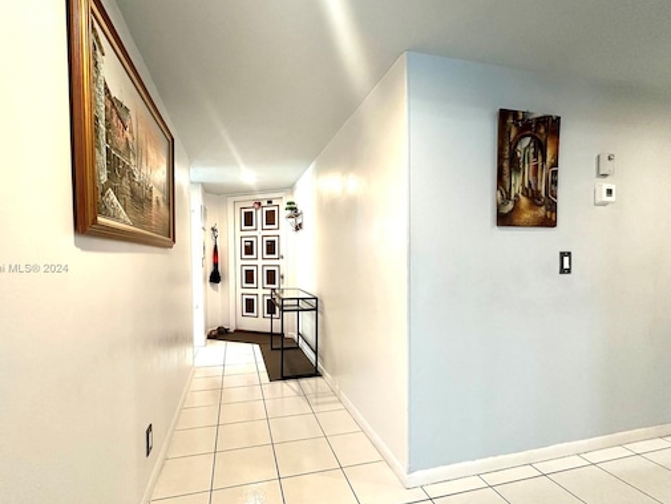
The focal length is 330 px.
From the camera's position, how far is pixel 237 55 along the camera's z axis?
1.82 m

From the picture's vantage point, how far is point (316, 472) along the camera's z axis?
1880mm

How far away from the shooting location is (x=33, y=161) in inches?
31.6

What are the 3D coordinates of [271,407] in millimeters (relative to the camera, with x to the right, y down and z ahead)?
(-539, 1313, 2714)

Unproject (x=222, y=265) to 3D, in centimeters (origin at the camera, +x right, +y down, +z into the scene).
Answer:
(-196, 25, 568)

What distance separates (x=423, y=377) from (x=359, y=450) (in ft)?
2.47

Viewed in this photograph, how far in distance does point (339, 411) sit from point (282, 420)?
48cm

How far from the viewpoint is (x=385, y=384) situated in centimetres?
204

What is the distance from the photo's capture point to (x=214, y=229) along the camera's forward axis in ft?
18.5

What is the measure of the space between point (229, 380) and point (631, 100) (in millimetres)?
3902

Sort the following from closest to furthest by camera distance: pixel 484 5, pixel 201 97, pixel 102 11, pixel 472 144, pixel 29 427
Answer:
pixel 29 427
pixel 102 11
pixel 484 5
pixel 472 144
pixel 201 97

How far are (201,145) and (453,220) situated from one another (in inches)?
98.9

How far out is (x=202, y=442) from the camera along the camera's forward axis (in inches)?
85.4

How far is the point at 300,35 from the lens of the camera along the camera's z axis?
167 cm

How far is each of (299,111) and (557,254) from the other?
1.99 metres

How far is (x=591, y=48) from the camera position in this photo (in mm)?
1857

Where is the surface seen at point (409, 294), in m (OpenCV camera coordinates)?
(0.40, 0.24, 1.81)

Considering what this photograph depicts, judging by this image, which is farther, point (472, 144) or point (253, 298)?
point (253, 298)

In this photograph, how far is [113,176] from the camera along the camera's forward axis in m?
1.25

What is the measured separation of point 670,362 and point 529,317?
1.21 meters

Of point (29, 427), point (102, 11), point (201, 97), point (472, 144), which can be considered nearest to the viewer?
point (29, 427)

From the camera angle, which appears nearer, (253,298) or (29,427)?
(29,427)

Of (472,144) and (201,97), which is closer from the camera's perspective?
(472,144)
